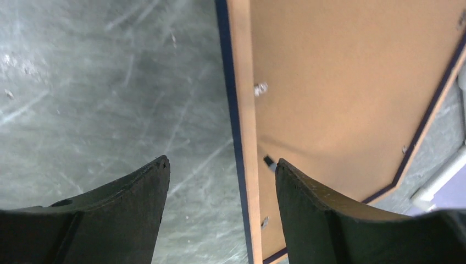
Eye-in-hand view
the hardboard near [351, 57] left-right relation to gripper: Right
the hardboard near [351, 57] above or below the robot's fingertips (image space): Above
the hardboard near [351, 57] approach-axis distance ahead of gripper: 118mm
